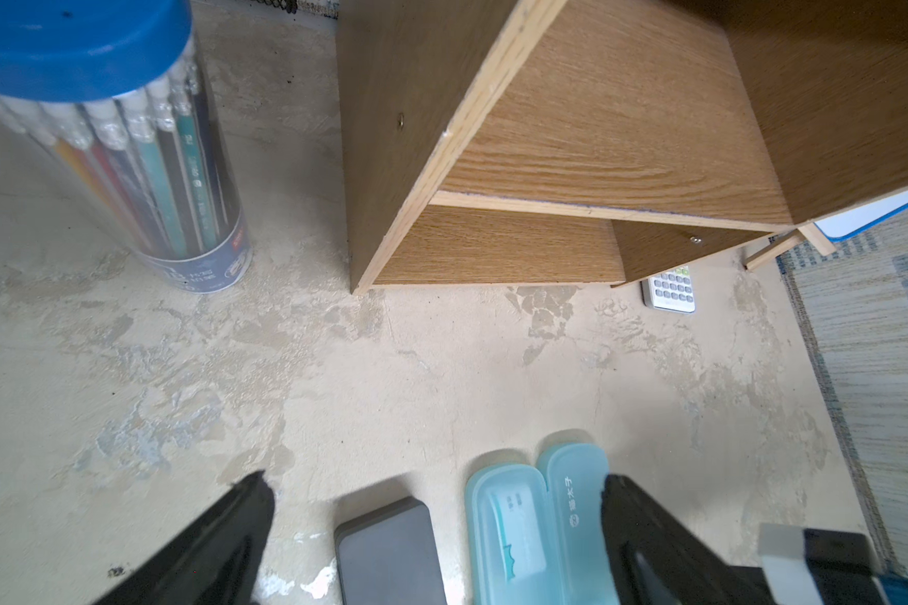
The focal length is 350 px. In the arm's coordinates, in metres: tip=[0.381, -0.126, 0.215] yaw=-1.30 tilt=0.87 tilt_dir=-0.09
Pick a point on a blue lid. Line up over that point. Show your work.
Blue lid: pixel (83, 45)
Where the gripper would land: (343, 447)
Gap right in the image ≈ -0.100 m
Gap up in the image ≈ 0.101 m
Image right, in the arm's axes = (cos(yaw), sin(yaw)) = (cos(-1.30), sin(-1.30)) = (0.267, -0.964)
Image up, in the arm's axes = (-sin(yaw), cos(yaw)) = (0.964, 0.267)
Move = gap right * image right + gap up * image up = -0.100 * (0.267, -0.964) + 0.101 * (0.964, 0.267) = (0.071, 0.123) m
Goal = tip + move = (0.381, -0.126) + (0.071, 0.123) = (0.452, -0.003) m
Length of the move = sqrt(0.071^2 + 0.123^2) = 0.142 m
Lined up before moving (within 0.02 m)? 0.142 >= 0.02, so no
